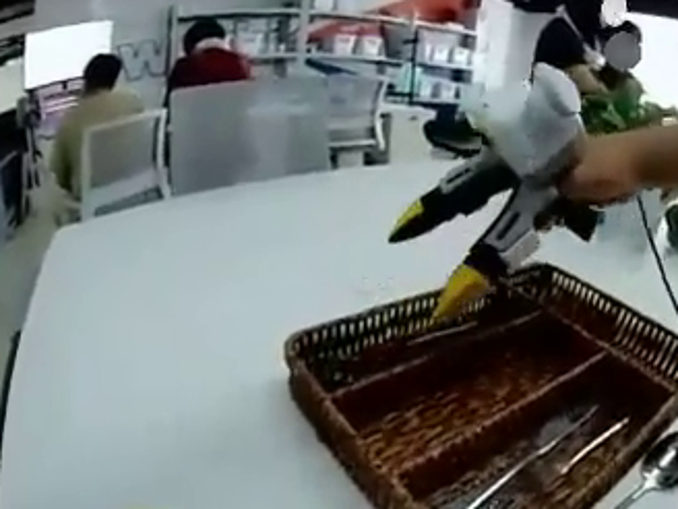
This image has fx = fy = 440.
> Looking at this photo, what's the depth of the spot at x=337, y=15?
14.1 feet.
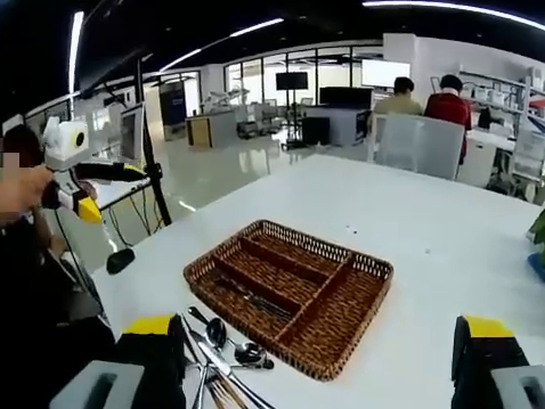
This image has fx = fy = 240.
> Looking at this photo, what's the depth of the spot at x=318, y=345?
1.1 feet.
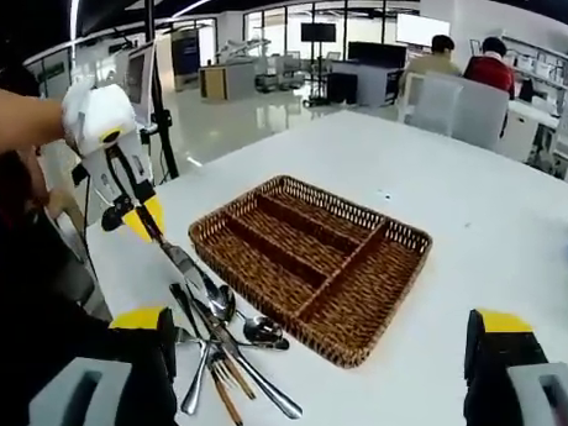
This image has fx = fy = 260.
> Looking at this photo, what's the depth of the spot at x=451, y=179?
2.1 feet.
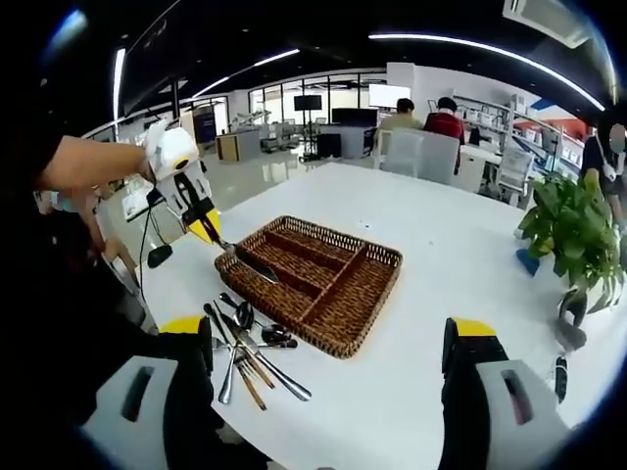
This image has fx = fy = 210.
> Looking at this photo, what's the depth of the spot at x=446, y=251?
1.7 feet.
